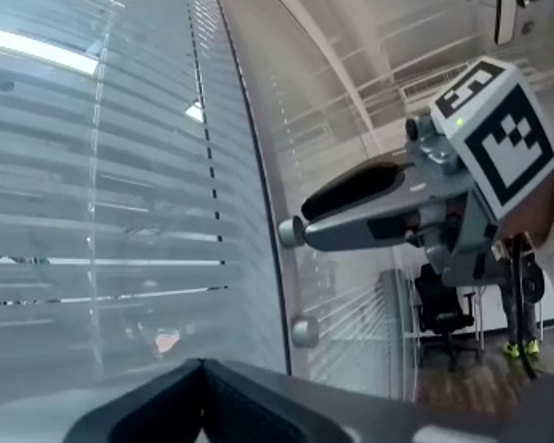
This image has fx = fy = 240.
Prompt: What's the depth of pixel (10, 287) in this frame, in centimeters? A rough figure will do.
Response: From the viewpoint of this photo, pixel (10, 287) is 6 centimeters away.

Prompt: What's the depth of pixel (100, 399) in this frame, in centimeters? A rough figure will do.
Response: From the viewpoint of this photo, pixel (100, 399) is 8 centimeters away.

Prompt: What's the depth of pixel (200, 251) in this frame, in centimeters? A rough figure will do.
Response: From the viewpoint of this photo, pixel (200, 251) is 16 centimeters away.

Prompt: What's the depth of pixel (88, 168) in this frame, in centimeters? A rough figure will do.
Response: From the viewpoint of this photo, pixel (88, 168) is 11 centimeters away.

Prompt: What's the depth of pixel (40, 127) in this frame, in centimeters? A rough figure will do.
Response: From the viewpoint of this photo, pixel (40, 127) is 8 centimeters away.

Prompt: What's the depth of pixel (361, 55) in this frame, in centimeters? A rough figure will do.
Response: From the viewpoint of this photo, pixel (361, 55) is 234 centimeters away.

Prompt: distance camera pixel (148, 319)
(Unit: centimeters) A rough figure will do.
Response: From where the picture was taken, pixel (148, 319) is about 11 centimeters away.

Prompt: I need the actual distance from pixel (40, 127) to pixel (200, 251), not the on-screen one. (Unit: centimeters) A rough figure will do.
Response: Taking depth into account, pixel (40, 127) and pixel (200, 251) are 13 centimeters apart.

